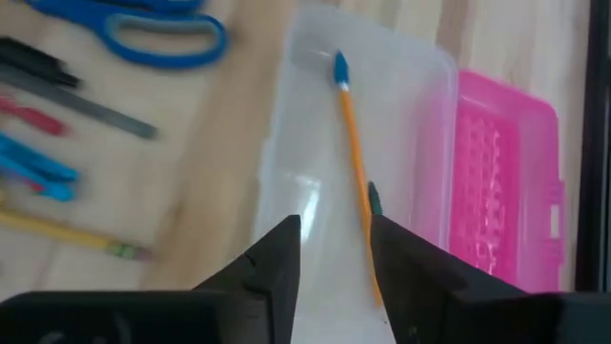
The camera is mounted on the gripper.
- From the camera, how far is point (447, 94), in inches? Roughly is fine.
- 9 inches
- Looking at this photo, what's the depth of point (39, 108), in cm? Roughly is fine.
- 17 centimeters
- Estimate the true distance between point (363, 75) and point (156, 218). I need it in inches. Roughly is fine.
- 7 inches
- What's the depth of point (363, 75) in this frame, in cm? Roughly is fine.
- 24 centimeters
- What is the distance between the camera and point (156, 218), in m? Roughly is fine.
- 0.18 meters
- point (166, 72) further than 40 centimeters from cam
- no
